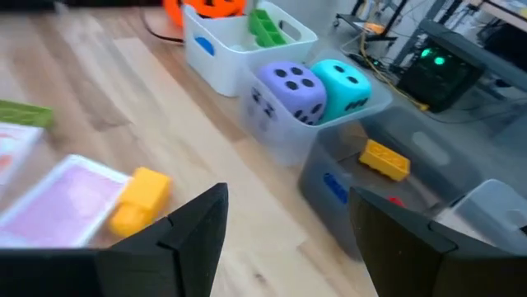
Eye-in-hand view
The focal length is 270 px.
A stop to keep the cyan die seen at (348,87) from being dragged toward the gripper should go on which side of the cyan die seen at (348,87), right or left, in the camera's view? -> left
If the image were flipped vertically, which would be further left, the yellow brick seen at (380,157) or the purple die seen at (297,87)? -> the purple die
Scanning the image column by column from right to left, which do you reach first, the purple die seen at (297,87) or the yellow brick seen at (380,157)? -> the yellow brick
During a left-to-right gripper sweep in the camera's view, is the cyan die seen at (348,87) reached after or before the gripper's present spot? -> after
